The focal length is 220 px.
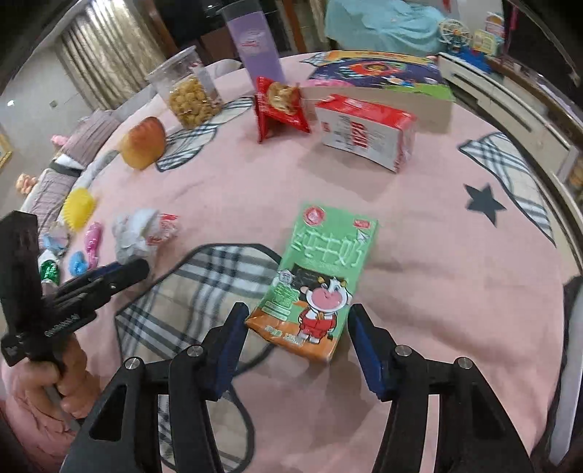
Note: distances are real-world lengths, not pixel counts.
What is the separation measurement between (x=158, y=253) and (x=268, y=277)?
0.129m

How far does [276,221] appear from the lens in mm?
176

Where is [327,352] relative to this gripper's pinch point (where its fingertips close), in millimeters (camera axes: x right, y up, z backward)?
(14, -12, 32)

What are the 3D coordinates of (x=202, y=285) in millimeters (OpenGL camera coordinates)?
(-74, -28, -165)

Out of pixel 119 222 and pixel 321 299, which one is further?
pixel 119 222

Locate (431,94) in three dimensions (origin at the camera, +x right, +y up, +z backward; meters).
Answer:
(0.143, 0.165, -0.163)

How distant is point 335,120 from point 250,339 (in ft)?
0.622

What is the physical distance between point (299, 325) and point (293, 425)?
0.068m

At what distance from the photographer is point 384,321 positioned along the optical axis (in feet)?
0.402

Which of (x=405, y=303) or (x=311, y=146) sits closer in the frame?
(x=405, y=303)

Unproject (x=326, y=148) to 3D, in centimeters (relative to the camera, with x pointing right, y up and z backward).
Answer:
(3.0, 10.1, -20.7)

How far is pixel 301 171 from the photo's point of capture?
198mm

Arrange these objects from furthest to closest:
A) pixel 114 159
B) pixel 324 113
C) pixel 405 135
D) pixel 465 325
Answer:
pixel 114 159, pixel 324 113, pixel 405 135, pixel 465 325

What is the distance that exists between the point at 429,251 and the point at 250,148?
0.212 meters

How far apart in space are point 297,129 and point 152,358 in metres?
0.276

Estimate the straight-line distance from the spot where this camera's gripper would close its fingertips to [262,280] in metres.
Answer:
0.036

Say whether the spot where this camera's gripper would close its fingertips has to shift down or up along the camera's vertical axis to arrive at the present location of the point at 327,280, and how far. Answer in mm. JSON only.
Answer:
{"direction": "up", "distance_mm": 21}

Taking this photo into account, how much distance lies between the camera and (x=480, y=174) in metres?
0.149

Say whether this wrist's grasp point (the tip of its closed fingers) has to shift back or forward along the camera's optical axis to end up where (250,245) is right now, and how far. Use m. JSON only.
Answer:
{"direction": "forward", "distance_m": 0.038}

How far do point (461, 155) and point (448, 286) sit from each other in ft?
0.468

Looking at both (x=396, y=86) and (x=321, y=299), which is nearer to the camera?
(x=321, y=299)

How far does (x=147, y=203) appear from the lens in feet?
0.802

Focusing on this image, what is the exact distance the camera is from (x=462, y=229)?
0.135 meters

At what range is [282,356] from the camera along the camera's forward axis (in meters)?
0.126

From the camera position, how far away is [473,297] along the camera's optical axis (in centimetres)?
11.1

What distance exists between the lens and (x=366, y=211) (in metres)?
0.162

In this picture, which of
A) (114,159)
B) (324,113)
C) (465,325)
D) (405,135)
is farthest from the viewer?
(114,159)
